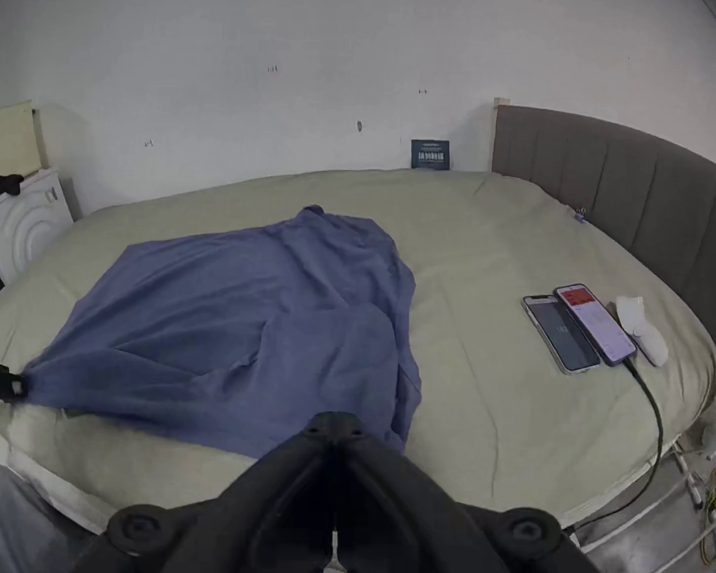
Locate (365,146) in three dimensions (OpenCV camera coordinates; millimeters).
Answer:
(38, -591, 1096)

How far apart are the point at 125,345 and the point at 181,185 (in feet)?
3.61

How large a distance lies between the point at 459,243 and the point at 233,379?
1.460 feet

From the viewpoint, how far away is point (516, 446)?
0.712 ft

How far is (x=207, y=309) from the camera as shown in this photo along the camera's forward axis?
14.04 inches

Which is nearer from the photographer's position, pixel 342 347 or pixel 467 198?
pixel 342 347

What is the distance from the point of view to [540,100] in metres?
0.97

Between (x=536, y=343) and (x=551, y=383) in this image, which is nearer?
(x=551, y=383)

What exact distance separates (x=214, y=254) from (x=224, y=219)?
23.7 cm

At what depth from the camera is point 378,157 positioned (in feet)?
3.69

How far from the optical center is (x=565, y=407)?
0.791ft

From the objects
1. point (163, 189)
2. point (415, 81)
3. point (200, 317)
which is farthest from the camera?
point (163, 189)

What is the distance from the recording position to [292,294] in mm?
382

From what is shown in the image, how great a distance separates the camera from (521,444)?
0.714 ft

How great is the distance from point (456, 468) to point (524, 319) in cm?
23.4

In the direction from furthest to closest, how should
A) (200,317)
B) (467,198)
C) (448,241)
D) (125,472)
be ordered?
(467,198)
(448,241)
(200,317)
(125,472)

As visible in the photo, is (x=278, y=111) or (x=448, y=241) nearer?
(x=448, y=241)

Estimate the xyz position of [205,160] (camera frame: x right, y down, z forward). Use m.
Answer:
(-0.666, -0.565, 1.044)

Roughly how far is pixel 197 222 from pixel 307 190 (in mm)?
347

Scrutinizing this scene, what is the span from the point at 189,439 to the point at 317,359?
6.44 inches

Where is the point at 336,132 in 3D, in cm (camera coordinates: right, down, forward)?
(-8.3, -63.8, 105.3)

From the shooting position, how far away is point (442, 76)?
0.93 meters

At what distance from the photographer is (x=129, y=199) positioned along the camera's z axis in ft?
3.52
